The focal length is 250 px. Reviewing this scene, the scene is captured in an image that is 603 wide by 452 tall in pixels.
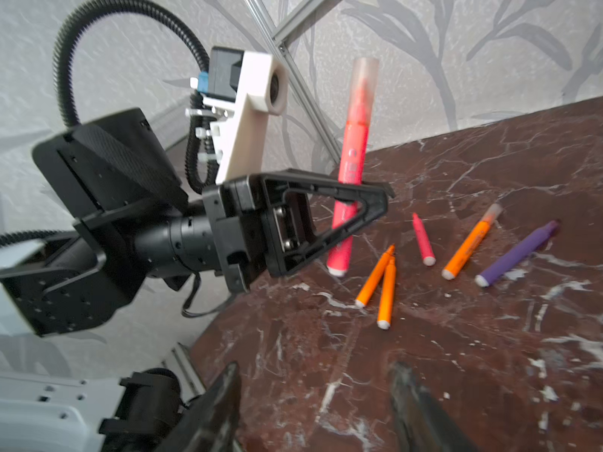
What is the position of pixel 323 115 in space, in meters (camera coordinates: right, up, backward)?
(0.074, 0.347, -0.855)

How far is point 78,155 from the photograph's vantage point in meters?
0.170

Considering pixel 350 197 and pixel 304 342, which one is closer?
pixel 350 197

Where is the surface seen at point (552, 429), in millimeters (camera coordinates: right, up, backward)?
(205, -155, -196)

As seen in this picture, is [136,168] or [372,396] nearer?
[136,168]

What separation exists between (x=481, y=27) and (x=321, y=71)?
0.404m

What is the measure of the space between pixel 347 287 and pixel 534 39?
535mm

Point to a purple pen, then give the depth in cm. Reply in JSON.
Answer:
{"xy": [516, 254], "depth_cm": 29.6}

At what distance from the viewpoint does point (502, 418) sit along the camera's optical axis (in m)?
0.217

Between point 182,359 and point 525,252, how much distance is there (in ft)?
2.136

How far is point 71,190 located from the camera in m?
0.181

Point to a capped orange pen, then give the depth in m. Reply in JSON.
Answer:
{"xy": [469, 244], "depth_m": 0.342}

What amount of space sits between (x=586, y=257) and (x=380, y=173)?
435mm

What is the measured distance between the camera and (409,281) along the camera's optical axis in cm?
37.4

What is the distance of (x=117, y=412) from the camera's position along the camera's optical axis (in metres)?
0.286

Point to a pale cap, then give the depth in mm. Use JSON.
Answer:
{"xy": [366, 78], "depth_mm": 153}

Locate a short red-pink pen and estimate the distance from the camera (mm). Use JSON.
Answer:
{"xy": [423, 240], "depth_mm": 396}

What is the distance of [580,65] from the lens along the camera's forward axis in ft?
1.392

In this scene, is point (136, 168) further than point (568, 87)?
No

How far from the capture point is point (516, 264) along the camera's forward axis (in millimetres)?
299

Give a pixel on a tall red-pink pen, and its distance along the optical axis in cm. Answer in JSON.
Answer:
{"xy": [351, 156], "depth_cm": 16.3}

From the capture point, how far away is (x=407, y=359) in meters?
0.299
